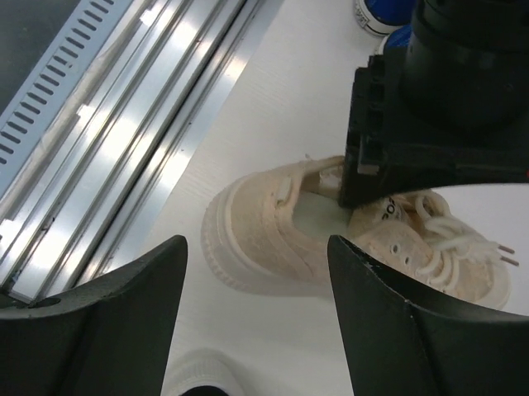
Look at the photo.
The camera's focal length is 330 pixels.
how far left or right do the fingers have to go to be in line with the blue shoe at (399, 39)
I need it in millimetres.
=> Probably 151 millimetres right.
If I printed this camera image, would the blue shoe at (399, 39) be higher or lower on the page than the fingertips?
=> The blue shoe at (399, 39) is higher in the camera image.
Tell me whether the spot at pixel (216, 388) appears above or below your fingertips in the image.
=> The spot at pixel (216, 388) appears below the fingertips in the image.
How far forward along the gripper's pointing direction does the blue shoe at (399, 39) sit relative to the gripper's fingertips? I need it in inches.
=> Close to 10.9 inches.
